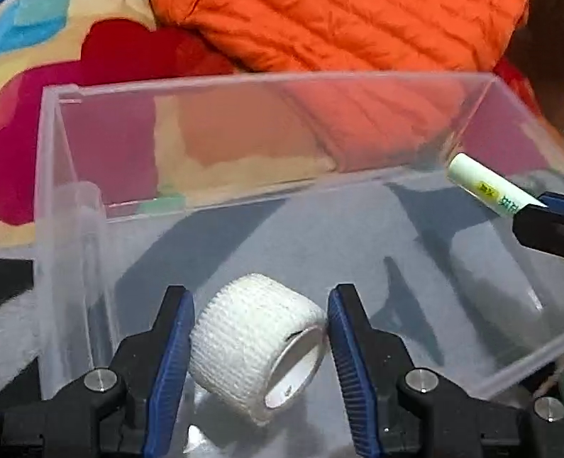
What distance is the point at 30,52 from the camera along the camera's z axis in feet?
1.22

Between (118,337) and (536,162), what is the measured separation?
0.797 feet

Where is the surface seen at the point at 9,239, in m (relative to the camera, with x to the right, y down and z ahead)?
(-0.200, 0.012, 0.277)

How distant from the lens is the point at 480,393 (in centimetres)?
11.8

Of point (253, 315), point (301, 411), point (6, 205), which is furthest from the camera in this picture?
point (6, 205)

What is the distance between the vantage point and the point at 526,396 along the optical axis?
0.20 meters

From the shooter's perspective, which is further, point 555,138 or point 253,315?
point 555,138

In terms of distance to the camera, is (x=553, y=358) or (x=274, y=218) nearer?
(x=553, y=358)

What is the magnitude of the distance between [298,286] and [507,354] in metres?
0.12

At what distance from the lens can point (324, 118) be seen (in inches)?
8.65

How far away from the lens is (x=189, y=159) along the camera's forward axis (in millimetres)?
212

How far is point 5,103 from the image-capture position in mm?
314

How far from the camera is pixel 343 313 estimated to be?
104 mm

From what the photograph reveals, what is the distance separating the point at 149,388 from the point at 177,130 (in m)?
0.14

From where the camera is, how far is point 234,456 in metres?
0.16

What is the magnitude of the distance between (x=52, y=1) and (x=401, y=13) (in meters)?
0.42

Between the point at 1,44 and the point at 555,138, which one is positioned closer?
the point at 1,44

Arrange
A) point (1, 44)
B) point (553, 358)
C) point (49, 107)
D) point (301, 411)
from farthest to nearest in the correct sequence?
point (1, 44)
point (301, 411)
point (49, 107)
point (553, 358)

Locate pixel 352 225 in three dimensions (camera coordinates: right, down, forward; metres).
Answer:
(0.040, -0.002, 0.243)

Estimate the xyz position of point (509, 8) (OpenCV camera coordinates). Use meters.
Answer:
(0.291, -0.269, 0.445)

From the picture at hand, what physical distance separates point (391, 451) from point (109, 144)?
175 millimetres

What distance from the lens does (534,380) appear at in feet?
0.67
